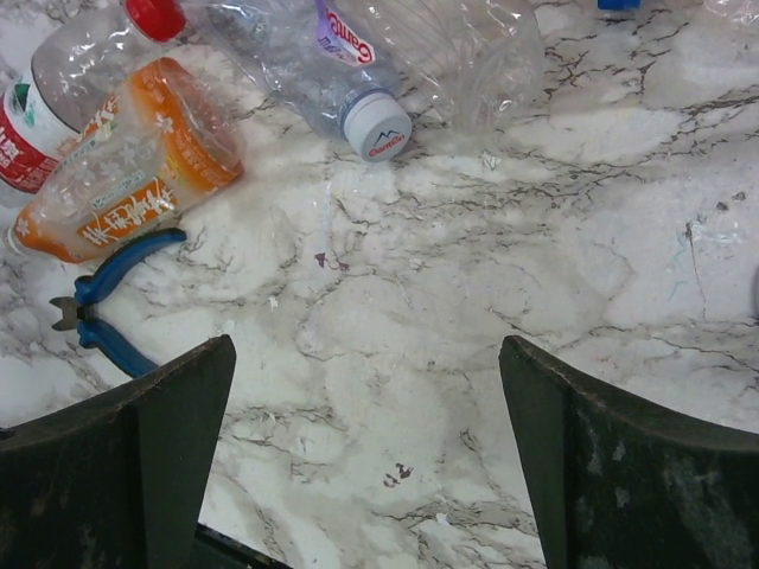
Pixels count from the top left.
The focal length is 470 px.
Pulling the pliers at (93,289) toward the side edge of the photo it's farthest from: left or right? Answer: Right.
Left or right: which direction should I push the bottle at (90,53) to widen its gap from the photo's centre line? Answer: Left.
